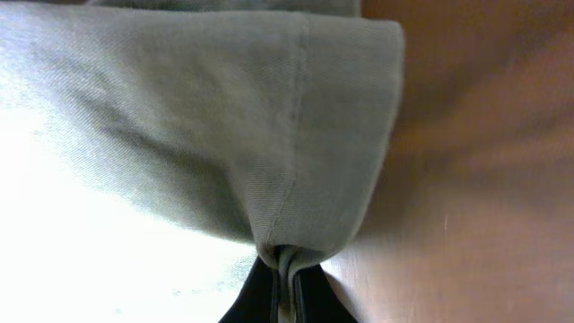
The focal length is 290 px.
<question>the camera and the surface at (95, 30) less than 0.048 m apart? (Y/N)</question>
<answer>N.</answer>
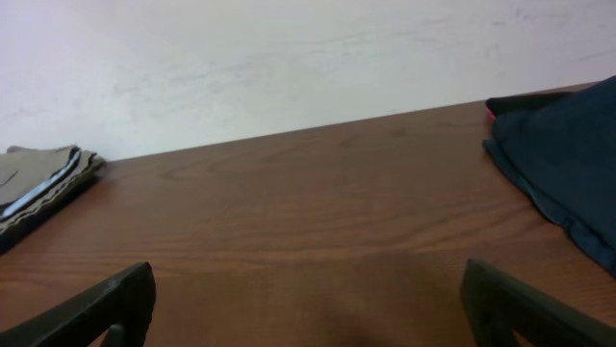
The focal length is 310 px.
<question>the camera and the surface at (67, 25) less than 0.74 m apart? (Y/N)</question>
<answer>Y.</answer>
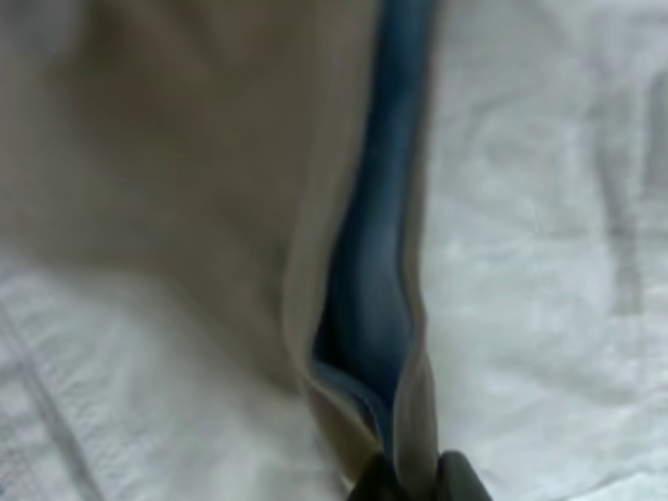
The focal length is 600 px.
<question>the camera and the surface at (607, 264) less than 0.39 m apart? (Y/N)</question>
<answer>Y.</answer>
